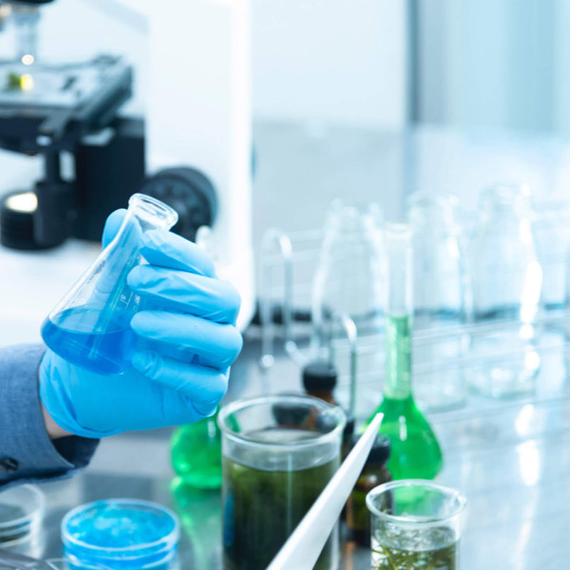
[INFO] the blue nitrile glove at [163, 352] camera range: 38.4 inches
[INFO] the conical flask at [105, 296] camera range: 37.4 inches
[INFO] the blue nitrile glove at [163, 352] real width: 4.5 inches
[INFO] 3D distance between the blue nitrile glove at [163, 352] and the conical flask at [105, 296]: 2.1 inches
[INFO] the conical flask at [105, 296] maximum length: 4.0 inches
